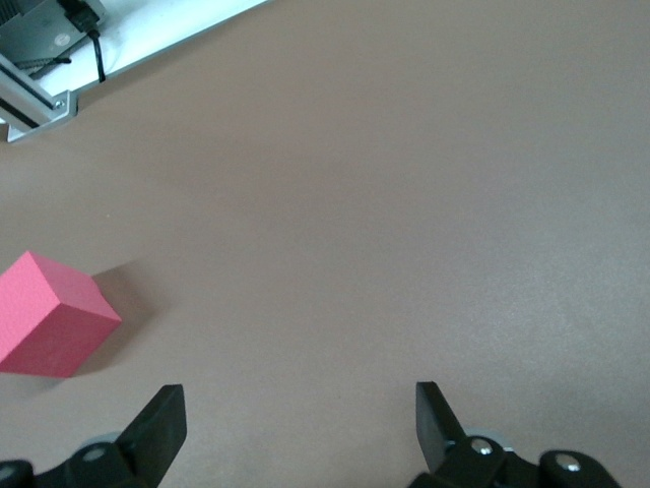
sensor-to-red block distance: 259 millimeters
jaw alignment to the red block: 168 millimeters to the left; 1 millimeter up
